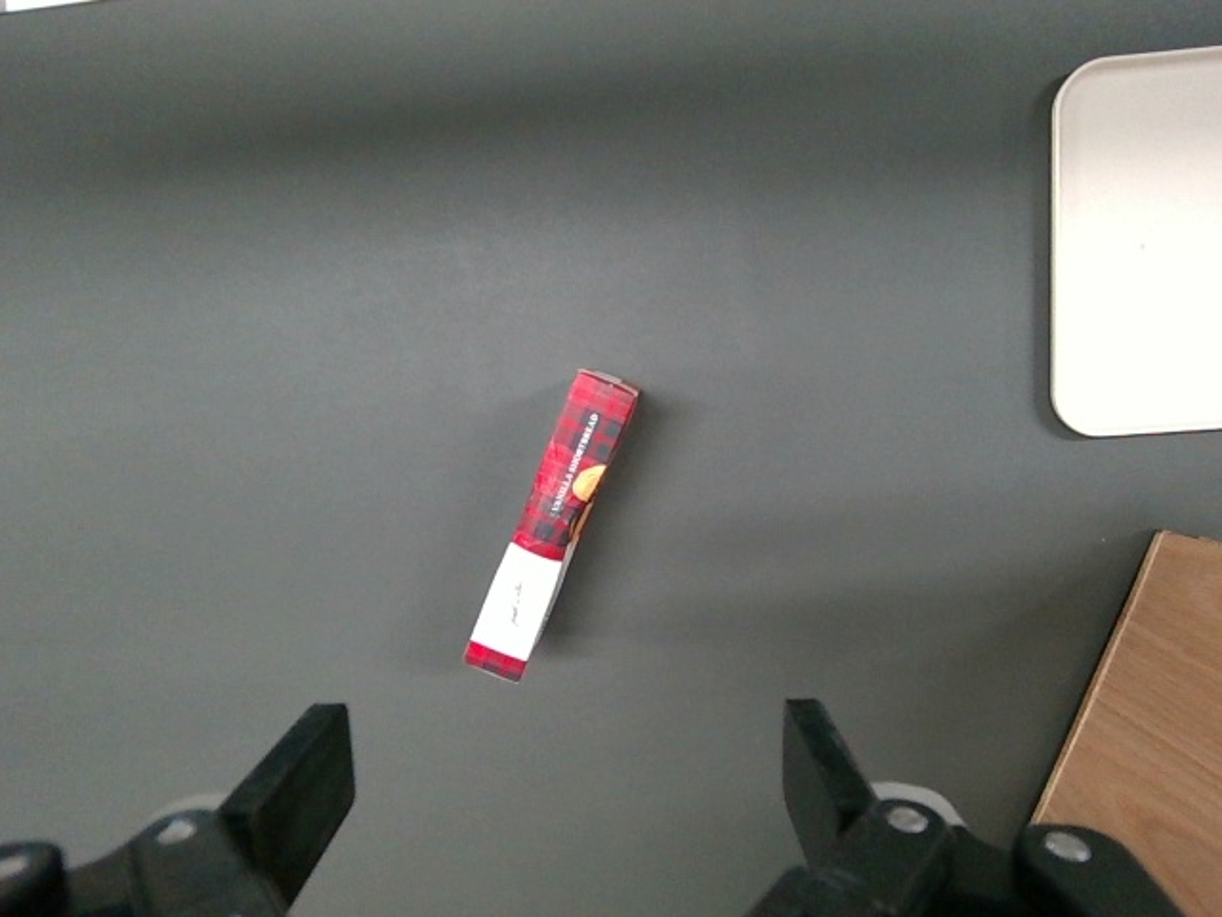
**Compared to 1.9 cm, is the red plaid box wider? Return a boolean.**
True

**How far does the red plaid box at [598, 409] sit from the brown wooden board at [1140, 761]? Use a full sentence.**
The brown wooden board at [1140, 761] and the red plaid box at [598, 409] sit about 43.7 cm from each other.

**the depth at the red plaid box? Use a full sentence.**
The estimated depth of the red plaid box from the camera is 47.4 cm.

